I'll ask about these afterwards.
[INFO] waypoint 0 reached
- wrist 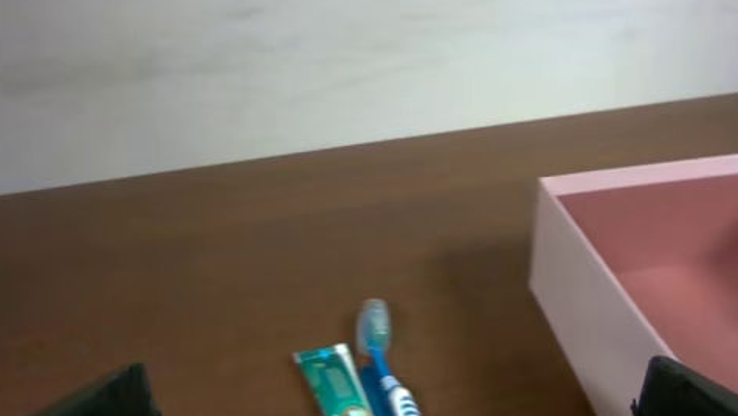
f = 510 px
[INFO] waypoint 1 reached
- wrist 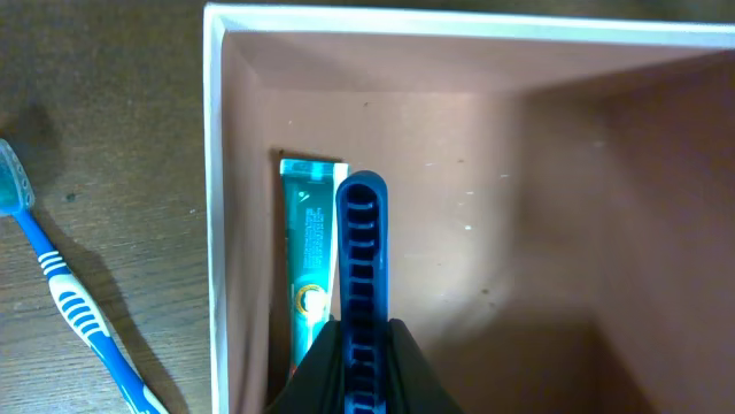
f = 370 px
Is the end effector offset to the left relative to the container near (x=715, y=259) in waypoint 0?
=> Yep.
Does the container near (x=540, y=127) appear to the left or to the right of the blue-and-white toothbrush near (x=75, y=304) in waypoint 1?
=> Right.
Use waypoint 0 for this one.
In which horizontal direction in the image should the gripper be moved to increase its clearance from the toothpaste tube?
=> Right.
